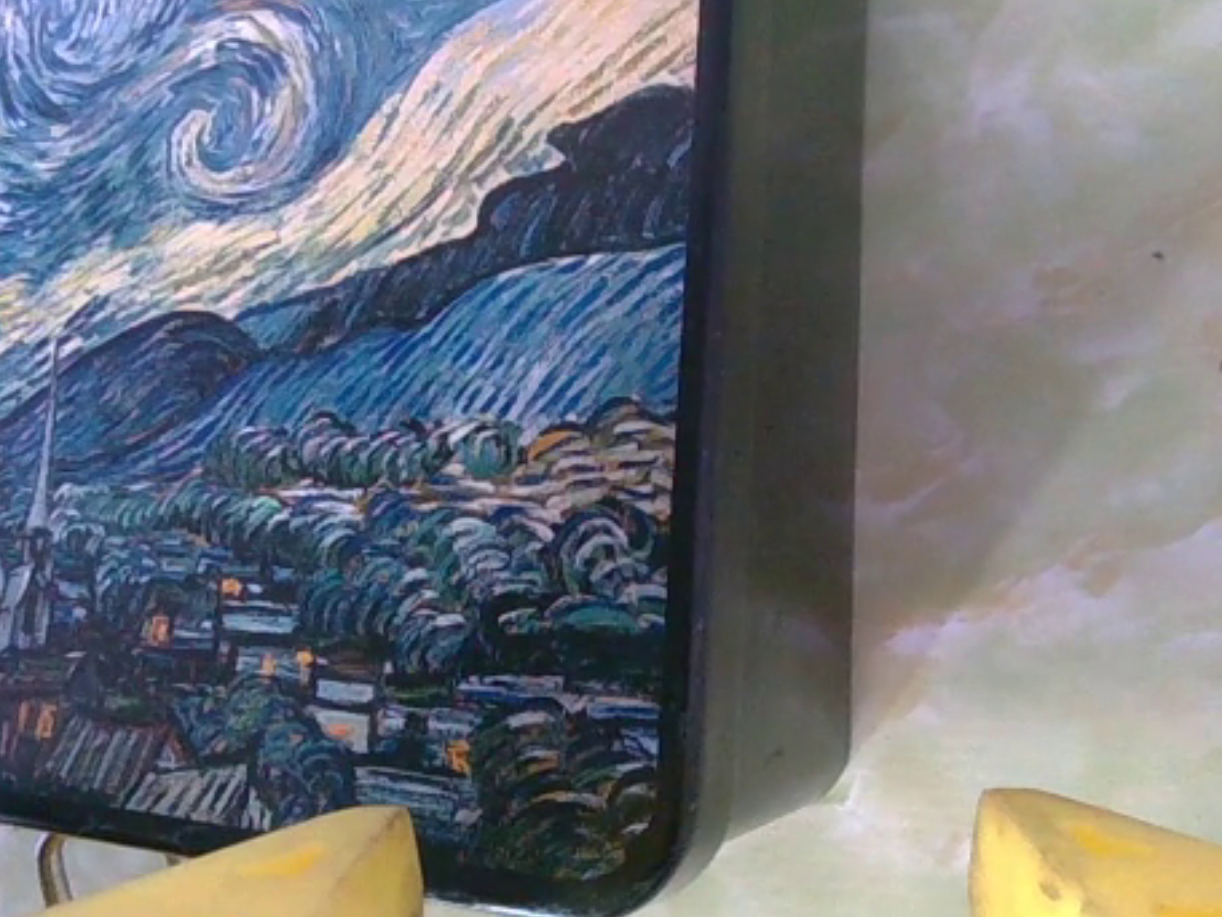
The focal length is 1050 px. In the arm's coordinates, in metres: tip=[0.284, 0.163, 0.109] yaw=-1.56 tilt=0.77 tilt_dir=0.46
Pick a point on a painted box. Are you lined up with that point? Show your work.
Painted box: pixel (293, 333)
Going straight down, the gripper lands at: (914, 776)
Offset right in the image ≈ -0.060 m
Offset up in the image ≈ 0.063 m
Image right, in the arm's axes = (cos(yaw), sin(yaw)) = (cos(-1.56), sin(-1.56)) = (0.011, -1.000)
Image up, in the arm's axes = (-sin(yaw), cos(yaw)) = (1.000, 0.011)
Move = offset right × image right + offset up × image up = -0.060 × (0.011, -1.000) + 0.063 × (1.000, 0.011) = (0.062, 0.061) m
Target = tip + move = (0.284, 0.163) + (0.062, 0.061) = (0.346, 0.224) m
Distance to move = √(0.062² + 0.061²) = 0.087 m
Lined up (within 0.02 m)? 0.087 ≥ 0.02, so no
